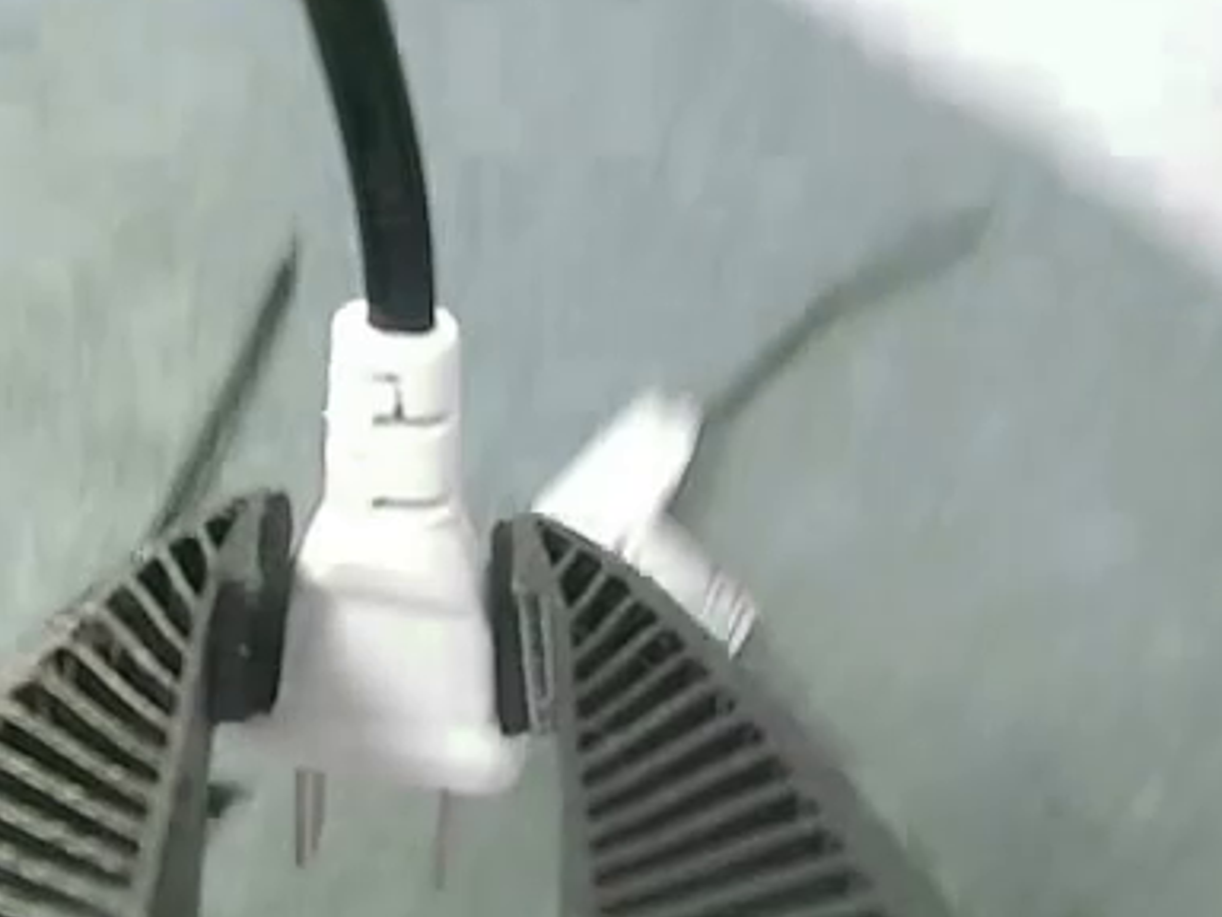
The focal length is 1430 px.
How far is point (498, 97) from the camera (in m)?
0.435
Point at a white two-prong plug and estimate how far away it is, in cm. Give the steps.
Pixel: (389, 673)
Edge pixels: (381, 782), (424, 332)
Size in pixels = sqrt((424 - 381)**2 + (782 - 332)**2) = 452 px
True size ~ 4.1 cm
Distance from the camera = focal length * true size / size in pixels = 1430 * 4.1 / 452 = 13.0 cm
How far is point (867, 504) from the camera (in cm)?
38.9
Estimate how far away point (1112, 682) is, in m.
0.373
